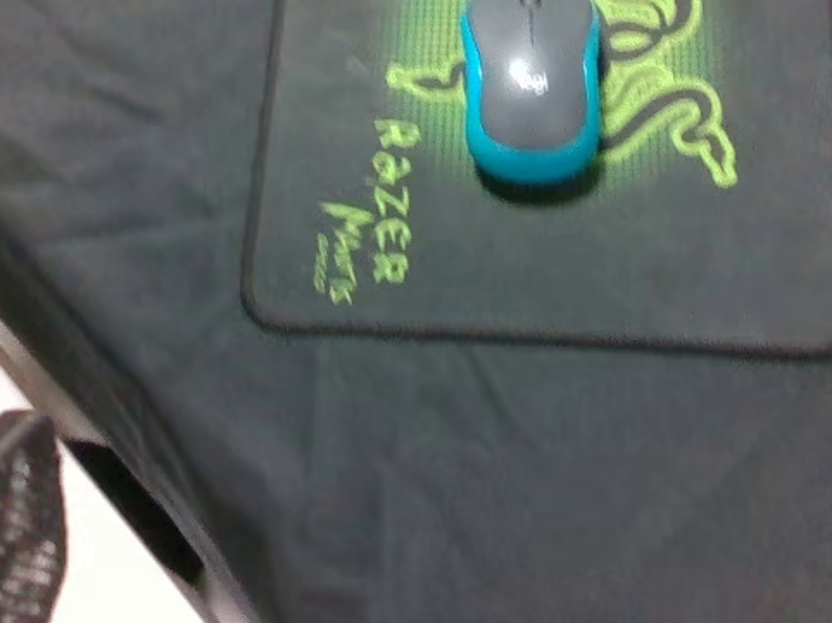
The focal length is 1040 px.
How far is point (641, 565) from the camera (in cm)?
37.9
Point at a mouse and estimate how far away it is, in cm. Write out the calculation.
Pixel: (530, 28)
Edges: (465, 80), (599, 80)
Apparent span = 599 − 465 = 134 px
Physical span ≈ 5.4 cm
Depth = focal length × physical span ÷ apparent span = 1040 × 5.4 ÷ 134 = 41.9 cm
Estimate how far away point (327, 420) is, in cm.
40.1
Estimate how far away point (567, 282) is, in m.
0.42
